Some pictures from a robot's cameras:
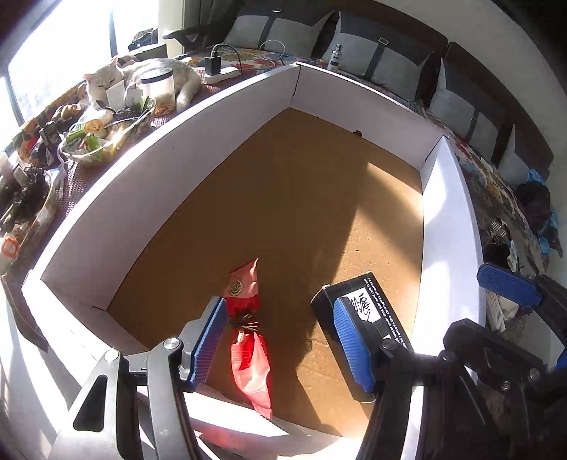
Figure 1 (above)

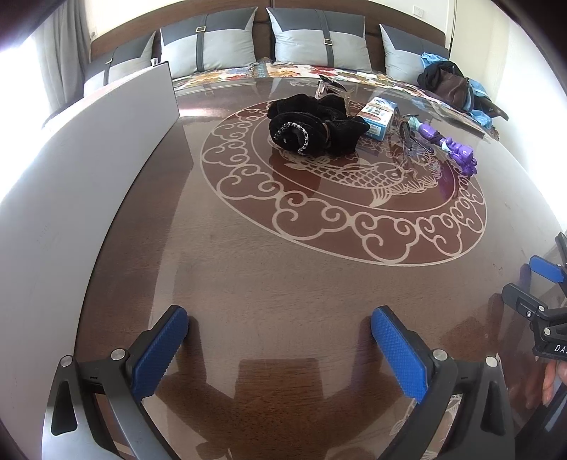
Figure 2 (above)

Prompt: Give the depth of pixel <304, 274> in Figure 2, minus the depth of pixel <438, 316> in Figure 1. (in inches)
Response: -1.1

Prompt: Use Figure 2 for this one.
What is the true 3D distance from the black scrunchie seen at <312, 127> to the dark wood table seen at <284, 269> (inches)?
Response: 4.4

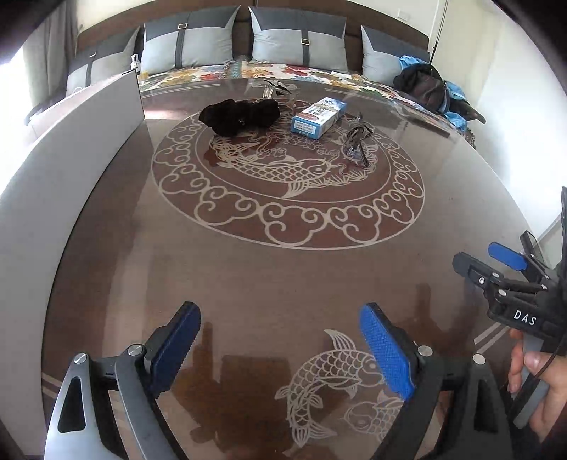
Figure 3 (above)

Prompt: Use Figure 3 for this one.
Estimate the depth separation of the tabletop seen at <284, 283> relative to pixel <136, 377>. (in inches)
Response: 3.8

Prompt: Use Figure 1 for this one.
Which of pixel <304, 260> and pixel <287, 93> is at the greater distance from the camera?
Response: pixel <287, 93>

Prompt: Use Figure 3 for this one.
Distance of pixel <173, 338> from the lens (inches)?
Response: 3.2

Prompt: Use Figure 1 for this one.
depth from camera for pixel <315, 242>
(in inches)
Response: 8.9

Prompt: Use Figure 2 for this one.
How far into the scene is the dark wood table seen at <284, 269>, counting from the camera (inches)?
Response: 5.2

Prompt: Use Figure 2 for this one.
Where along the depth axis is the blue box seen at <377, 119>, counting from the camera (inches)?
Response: 8.6

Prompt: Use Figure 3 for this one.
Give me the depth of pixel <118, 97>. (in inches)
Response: 7.4

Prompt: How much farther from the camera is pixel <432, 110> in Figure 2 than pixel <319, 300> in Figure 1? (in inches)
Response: 7.3

